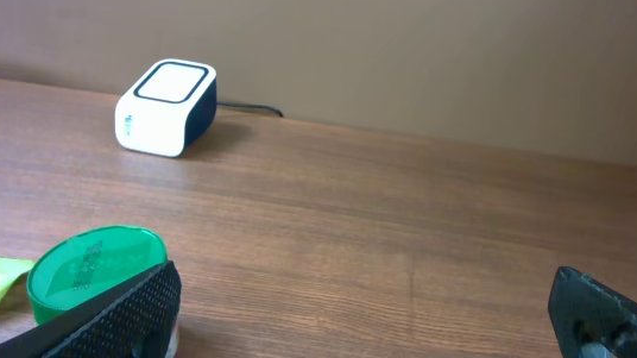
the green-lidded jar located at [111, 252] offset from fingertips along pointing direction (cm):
10.2
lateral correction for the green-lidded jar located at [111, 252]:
left
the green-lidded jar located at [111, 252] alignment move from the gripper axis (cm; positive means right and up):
-14.8, -7.9
